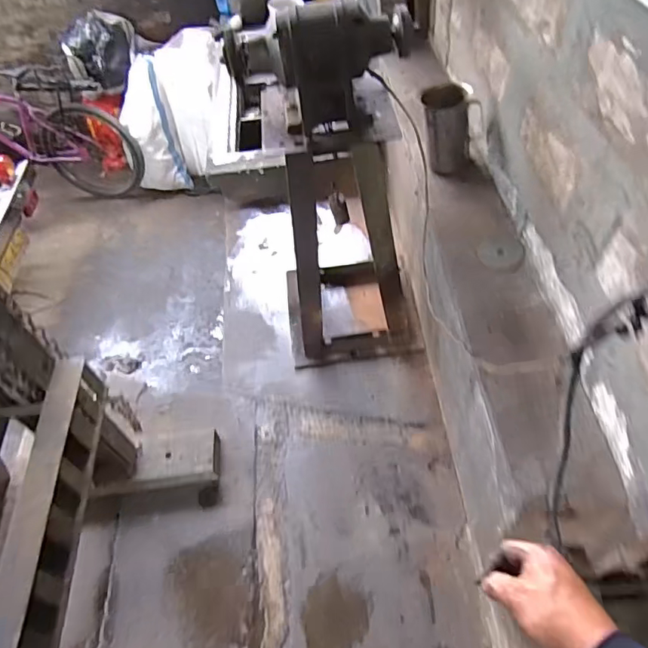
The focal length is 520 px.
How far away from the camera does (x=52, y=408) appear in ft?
3.465

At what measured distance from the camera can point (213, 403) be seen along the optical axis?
1.628m

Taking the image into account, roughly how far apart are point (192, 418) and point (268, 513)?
365mm

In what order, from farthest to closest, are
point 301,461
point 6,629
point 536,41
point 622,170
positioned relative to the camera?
point 301,461, point 536,41, point 6,629, point 622,170

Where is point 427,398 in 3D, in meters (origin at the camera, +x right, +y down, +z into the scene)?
(0.317, 0.223, 1.602)

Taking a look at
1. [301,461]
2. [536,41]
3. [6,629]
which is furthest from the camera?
[301,461]

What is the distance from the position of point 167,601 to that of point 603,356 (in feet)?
3.821

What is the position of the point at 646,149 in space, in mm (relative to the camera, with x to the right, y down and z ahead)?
(438, -237, 685)

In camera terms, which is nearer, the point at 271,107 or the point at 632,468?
the point at 632,468

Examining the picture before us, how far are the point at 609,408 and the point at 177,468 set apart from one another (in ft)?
3.617

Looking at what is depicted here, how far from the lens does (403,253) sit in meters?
1.861

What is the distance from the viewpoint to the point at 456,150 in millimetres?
1295

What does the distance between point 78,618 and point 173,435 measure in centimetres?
47.6

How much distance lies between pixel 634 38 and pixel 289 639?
53.45 inches

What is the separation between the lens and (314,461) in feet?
4.873

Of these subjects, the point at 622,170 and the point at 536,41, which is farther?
the point at 536,41

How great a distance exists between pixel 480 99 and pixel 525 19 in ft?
0.971

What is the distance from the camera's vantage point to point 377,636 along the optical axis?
1.242 meters

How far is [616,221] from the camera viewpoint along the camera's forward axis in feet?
2.562

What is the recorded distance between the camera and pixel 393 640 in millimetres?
1231

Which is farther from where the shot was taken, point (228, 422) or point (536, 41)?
point (228, 422)

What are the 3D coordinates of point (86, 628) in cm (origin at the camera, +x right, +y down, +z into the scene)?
(-57.0, 72.8, 132.1)

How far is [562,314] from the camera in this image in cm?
104.0
